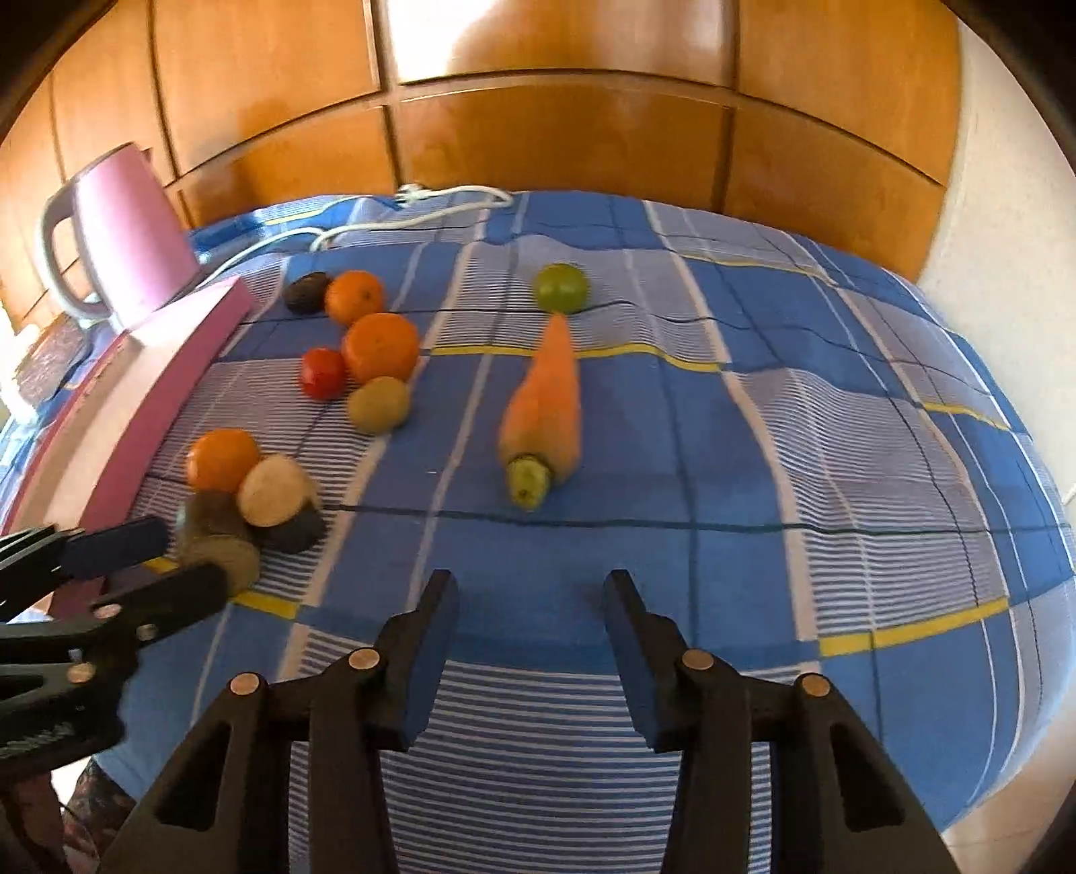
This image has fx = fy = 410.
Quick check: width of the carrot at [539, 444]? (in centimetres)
2.9
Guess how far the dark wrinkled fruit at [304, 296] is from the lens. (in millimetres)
254
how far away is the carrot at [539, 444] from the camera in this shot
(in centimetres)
14.4
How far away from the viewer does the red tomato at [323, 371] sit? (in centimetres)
18.7
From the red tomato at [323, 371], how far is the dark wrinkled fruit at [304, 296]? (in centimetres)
12.1
